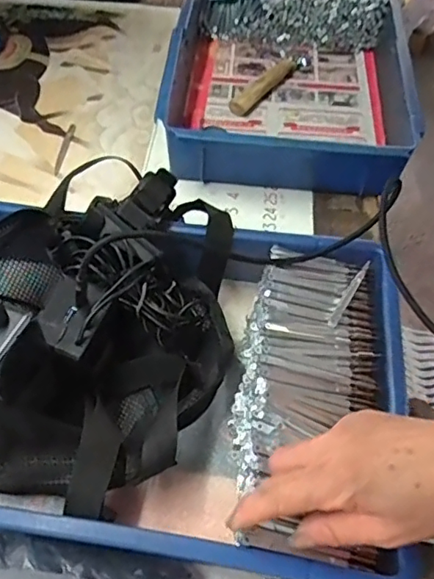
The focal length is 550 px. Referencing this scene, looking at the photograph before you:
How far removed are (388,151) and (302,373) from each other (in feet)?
0.94

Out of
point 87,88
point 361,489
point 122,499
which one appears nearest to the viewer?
point 361,489

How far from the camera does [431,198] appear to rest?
4.967 feet

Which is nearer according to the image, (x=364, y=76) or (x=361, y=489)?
(x=361, y=489)

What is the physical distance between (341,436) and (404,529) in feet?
0.19

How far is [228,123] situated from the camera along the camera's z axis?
0.69m

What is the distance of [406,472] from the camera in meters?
0.29

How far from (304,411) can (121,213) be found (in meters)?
0.22

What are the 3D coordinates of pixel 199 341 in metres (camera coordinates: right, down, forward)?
(-0.016, 0.045, 0.480)

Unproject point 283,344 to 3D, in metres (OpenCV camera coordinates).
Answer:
(0.051, 0.042, 0.421)

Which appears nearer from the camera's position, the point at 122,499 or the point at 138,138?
the point at 122,499

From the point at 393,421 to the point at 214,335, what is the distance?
0.20m

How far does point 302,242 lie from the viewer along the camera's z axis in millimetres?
494

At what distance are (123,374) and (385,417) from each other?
0.23 meters

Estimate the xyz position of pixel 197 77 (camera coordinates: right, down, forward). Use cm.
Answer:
(-2.6, -28.4, 75.3)

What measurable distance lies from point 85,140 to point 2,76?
17.8 centimetres

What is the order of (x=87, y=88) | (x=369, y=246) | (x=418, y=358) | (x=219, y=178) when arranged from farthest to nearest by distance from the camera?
(x=418, y=358)
(x=87, y=88)
(x=219, y=178)
(x=369, y=246)

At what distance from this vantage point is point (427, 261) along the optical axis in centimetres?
136.3

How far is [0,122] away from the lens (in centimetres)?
69.3

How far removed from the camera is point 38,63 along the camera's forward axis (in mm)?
773

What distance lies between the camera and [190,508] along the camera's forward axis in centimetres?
41.5

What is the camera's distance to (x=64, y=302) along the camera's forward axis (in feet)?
1.43

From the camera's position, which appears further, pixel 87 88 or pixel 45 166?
pixel 87 88
